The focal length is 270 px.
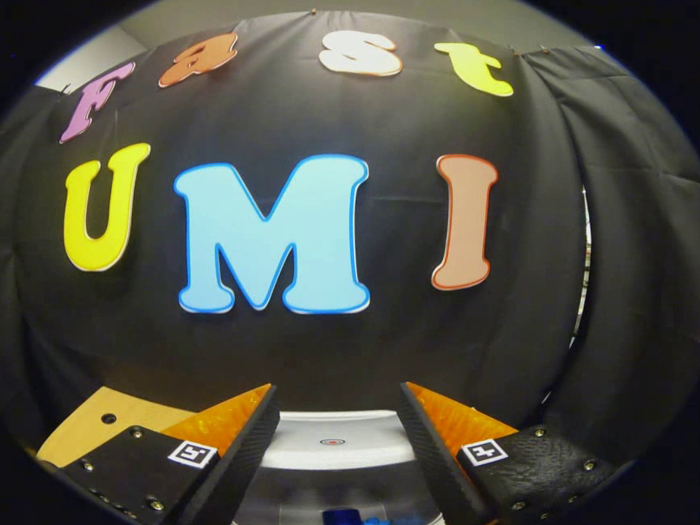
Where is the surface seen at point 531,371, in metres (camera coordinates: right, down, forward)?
(0.523, 0.335, 0.531)

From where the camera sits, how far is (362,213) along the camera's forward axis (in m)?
0.42

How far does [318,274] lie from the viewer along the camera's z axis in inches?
16.52

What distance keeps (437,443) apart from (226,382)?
52.6 centimetres

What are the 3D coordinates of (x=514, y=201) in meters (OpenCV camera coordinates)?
(0.372, -0.163, 0.483)

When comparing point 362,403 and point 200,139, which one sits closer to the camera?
point 200,139

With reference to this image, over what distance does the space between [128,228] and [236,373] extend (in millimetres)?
408

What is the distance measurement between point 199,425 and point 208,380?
0.49 meters

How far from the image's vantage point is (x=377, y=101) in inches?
16.37

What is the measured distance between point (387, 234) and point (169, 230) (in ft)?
1.31

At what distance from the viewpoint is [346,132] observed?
41.2cm

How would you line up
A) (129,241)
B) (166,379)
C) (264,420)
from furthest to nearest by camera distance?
(166,379), (129,241), (264,420)

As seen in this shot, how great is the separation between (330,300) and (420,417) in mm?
336

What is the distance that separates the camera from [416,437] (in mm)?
97

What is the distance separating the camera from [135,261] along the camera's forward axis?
38.2 cm

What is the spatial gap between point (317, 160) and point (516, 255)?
0.49 m

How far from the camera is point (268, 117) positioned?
0.39 m

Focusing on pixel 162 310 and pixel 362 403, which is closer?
pixel 162 310

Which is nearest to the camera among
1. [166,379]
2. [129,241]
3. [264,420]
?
[264,420]

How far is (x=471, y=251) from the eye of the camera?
1.577 ft

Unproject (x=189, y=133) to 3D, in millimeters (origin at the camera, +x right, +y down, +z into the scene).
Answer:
(-308, -297, 372)

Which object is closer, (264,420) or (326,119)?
(264,420)

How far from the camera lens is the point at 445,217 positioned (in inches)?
17.94
